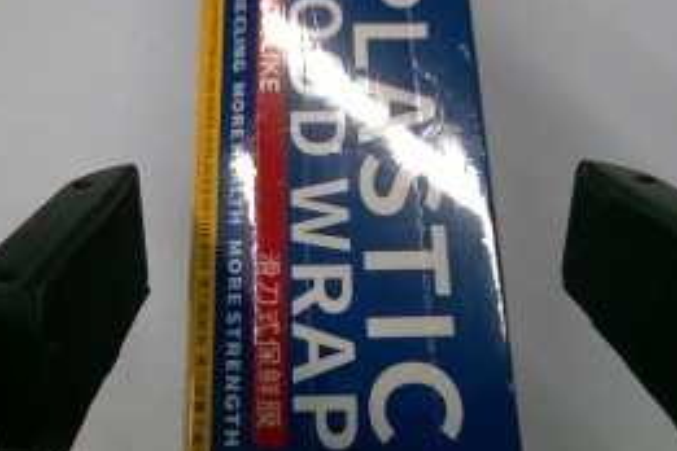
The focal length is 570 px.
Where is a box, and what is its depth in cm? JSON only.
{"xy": [351, 358], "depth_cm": 8.7}
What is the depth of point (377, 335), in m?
0.088
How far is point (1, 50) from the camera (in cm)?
17.3
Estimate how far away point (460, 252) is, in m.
0.092
